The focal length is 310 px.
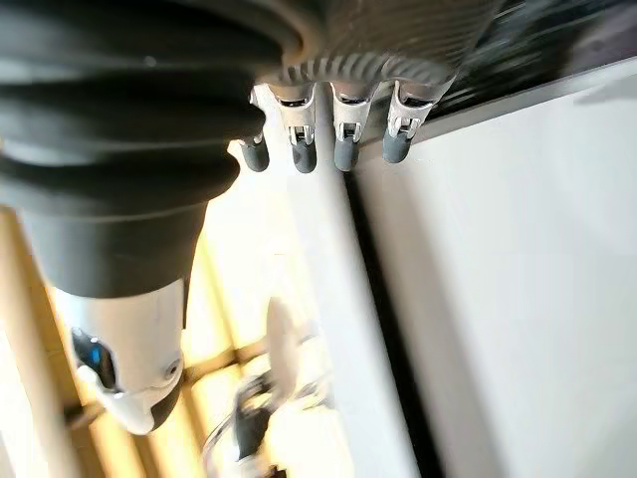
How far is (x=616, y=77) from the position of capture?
21.3 centimetres

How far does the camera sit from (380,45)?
0.066 meters

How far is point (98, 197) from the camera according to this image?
0.050 metres

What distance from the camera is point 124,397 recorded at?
0.079 m

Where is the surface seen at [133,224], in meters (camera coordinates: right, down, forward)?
(-0.031, -0.005, 0.058)

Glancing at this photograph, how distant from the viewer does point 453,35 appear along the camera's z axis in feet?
0.220

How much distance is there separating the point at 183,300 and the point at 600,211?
1.007 feet

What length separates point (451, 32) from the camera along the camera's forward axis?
0.066 meters

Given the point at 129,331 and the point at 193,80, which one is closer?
the point at 193,80

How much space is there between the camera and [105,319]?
68mm

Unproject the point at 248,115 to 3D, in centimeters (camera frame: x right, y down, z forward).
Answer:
(-1.1, -2.7, 6.1)

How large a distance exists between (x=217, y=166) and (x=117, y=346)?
47 millimetres

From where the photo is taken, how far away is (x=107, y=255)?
0.197ft

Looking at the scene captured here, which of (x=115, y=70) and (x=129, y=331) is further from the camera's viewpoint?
(x=129, y=331)

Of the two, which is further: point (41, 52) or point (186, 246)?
point (186, 246)

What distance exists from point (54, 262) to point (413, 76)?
0.091 m

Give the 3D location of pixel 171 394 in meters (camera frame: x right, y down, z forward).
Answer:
(-0.037, 0.040, 0.089)

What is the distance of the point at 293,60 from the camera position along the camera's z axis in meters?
0.064

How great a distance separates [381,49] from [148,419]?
0.354 feet

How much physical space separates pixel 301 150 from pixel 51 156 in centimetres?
14.1
